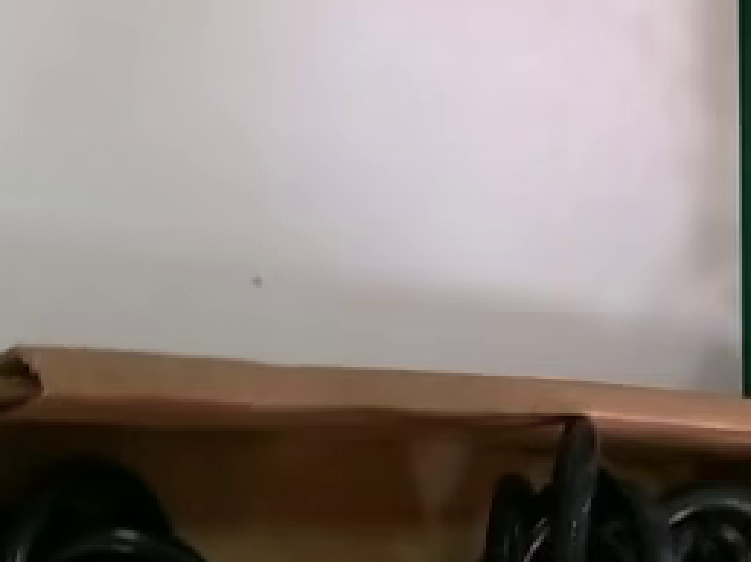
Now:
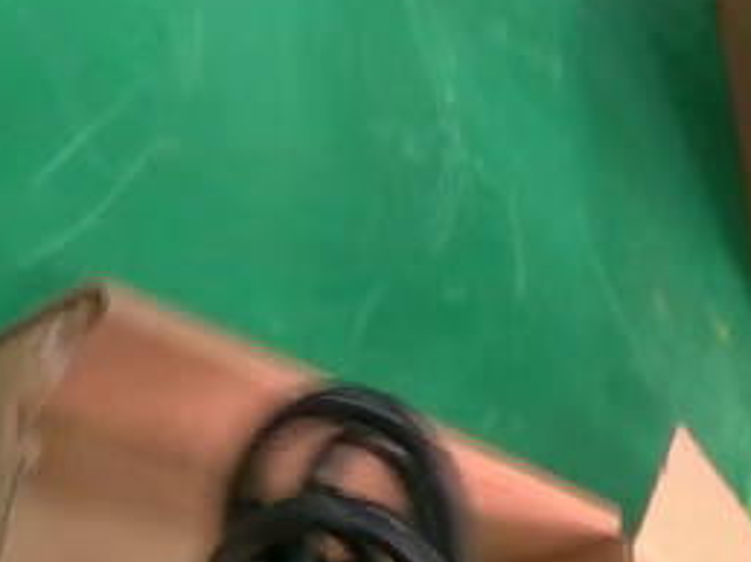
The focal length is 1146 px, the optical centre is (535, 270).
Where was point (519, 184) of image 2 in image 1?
out of view
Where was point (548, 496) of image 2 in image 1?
out of view
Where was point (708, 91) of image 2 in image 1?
out of view
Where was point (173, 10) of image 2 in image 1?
out of view
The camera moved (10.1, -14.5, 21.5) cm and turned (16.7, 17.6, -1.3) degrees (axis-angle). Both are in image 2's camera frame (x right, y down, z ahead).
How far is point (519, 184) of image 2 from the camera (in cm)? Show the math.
Same point in image 1: out of view, so can't triangulate
Depth ≈ 44.2 cm
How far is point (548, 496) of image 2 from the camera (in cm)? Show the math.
Same point in image 1: out of view, so can't triangulate
Depth ≈ 30.4 cm
